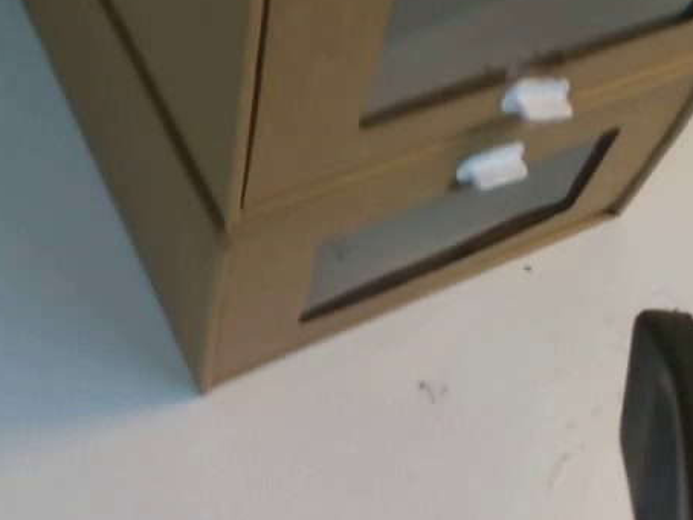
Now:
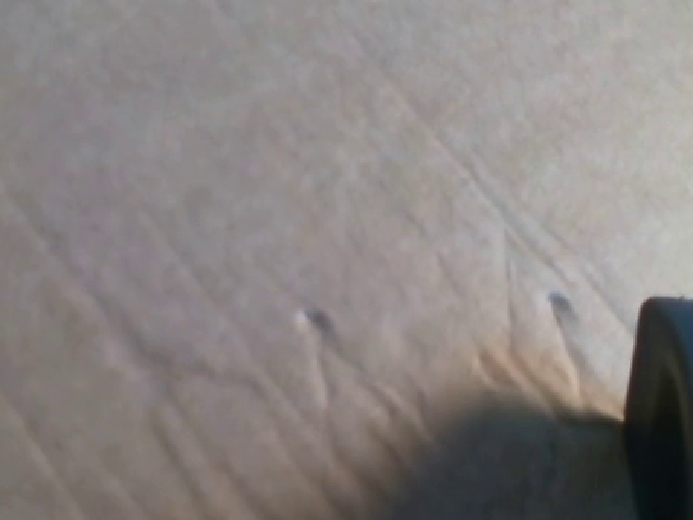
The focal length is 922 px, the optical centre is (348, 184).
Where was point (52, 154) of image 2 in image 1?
out of view
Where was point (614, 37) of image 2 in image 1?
out of view
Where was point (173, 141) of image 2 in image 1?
out of view
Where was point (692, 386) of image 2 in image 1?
on the gripper
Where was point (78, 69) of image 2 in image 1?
out of view
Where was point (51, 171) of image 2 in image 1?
out of view
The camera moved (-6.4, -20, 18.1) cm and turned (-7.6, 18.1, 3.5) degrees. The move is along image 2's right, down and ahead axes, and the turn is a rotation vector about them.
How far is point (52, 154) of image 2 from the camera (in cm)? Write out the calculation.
In image 1: out of view, so can't triangulate
Estimated depth ≈ 15.7 cm
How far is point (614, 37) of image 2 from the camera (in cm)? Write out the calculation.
In image 1: out of view, so can't triangulate
Estimated depth ≈ 24.4 cm
